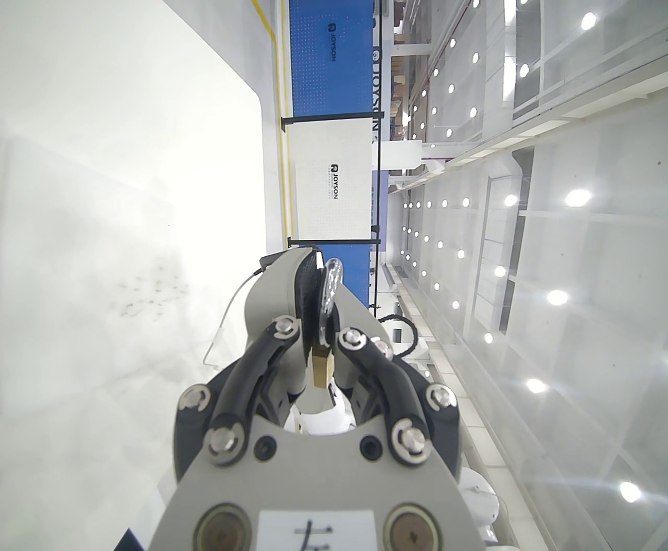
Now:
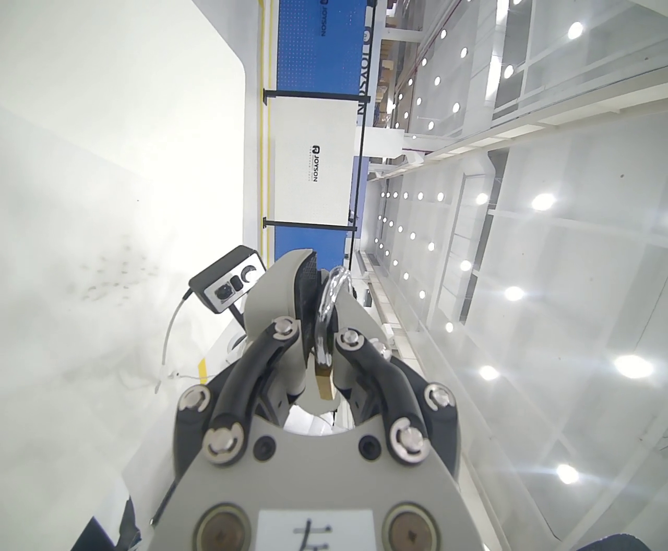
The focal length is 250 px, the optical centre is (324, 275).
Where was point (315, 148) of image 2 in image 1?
[333, 167]
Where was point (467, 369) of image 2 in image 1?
[512, 382]
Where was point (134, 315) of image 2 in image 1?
[168, 331]
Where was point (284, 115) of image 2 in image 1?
[301, 139]
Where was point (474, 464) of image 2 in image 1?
[526, 486]
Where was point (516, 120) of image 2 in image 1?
[538, 118]
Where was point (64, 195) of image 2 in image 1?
[104, 222]
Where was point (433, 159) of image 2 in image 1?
[455, 165]
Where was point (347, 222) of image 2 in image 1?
[371, 235]
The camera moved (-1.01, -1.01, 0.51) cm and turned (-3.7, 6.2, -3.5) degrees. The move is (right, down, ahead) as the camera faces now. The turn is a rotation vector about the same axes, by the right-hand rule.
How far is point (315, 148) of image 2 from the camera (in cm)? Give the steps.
Same point in image 1: (333, 167)
Lens distortion: small
Without the rotation = (333, 167) rotated by (3.7, -6.2, 3.5) degrees = (313, 147)
Disparity in x = 313 - 315 = -2 px, too small to triangulate
Depth by eye ~ 286.7 cm
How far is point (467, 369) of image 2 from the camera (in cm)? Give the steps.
Same point in image 1: (512, 382)
Lens distortion: too large to triangulate
Depth by eye ~ 628.2 cm
